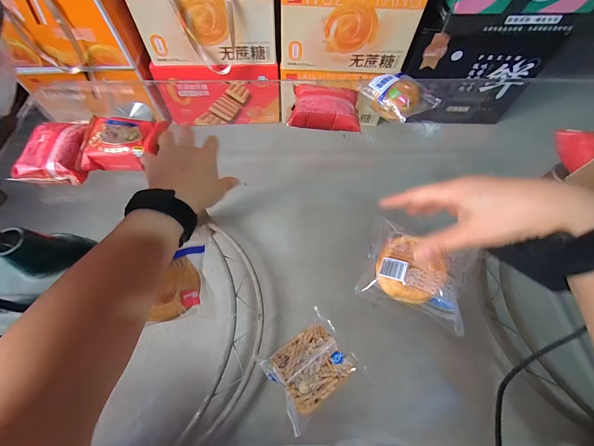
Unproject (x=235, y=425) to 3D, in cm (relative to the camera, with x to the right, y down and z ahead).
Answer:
(-15.0, 49.3, 65.0)

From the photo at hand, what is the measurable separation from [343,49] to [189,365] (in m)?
1.033

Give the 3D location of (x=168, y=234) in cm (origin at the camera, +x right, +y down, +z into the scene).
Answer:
(-11.8, 1.1, 24.5)

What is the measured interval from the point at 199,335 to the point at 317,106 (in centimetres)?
66.8

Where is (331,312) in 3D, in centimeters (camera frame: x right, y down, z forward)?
(10.1, 26.5, 78.8)

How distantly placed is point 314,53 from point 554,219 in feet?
2.833

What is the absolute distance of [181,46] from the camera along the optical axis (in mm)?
831

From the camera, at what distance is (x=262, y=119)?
108.6 cm

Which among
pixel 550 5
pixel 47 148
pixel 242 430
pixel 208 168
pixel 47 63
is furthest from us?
pixel 47 63

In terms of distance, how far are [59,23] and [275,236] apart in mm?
862

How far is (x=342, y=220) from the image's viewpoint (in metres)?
0.820

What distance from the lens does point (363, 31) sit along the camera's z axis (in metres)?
0.791

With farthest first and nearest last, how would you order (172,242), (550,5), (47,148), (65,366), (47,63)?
(47,63) > (550,5) > (47,148) > (172,242) > (65,366)

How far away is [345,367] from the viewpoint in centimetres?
27.3

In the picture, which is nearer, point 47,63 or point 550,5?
point 550,5

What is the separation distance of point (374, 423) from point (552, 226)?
28.31 inches

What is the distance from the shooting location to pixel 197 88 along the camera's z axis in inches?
37.72

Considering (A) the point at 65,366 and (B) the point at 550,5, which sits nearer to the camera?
(A) the point at 65,366

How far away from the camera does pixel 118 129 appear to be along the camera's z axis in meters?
0.403

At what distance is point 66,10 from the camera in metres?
0.735

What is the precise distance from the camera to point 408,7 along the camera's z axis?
74.2 cm

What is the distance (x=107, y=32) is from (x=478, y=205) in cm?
105.9

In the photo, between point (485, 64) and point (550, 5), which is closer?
point (550, 5)
